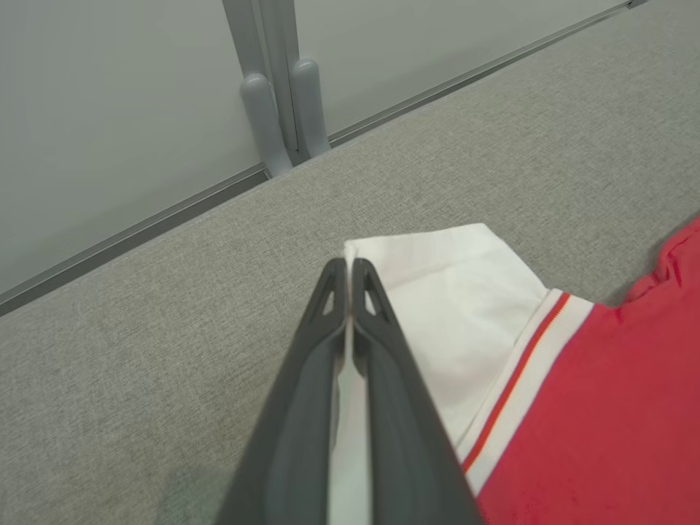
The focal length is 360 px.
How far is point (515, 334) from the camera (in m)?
0.180
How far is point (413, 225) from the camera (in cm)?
21.9
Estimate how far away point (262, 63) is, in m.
0.437
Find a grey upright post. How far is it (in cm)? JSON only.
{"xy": [270, 44], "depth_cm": 42.2}
